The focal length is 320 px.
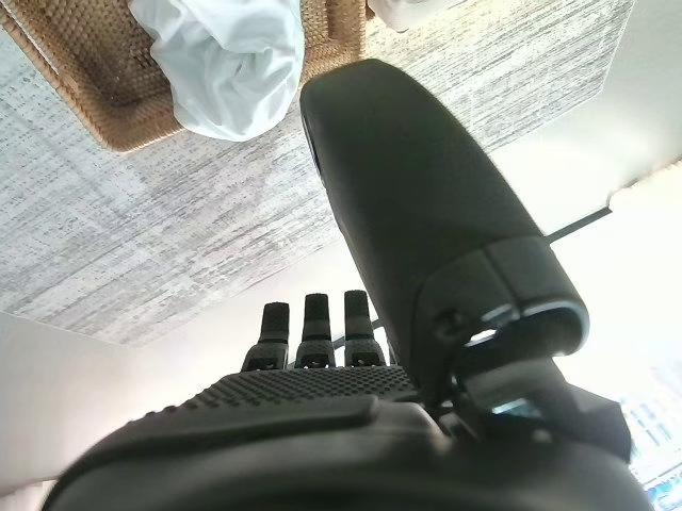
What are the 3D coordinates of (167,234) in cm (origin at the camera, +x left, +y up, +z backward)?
(55.2, 5.3, -107.9)

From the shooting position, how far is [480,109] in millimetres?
1196

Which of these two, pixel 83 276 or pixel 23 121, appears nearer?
pixel 23 121

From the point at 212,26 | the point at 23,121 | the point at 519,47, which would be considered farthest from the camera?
the point at 519,47

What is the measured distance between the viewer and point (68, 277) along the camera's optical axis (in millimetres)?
1050

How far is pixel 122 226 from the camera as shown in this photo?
3.237 feet

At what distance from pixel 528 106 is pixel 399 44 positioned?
679 millimetres

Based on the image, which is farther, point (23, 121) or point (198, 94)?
point (23, 121)

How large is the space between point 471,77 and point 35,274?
1490mm

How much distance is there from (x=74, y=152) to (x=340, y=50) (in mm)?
685

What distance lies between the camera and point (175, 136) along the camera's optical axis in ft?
2.78

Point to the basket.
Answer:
(75, 80)

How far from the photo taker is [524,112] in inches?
50.79

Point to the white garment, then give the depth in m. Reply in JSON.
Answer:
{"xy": [229, 64], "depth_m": 0.427}

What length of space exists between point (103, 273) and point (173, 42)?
3.089ft

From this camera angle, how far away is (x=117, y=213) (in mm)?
950

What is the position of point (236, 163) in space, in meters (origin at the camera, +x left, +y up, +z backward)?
(0.299, 0.259, -0.975)

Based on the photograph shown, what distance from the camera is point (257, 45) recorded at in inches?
16.26

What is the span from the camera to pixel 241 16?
15.36 inches
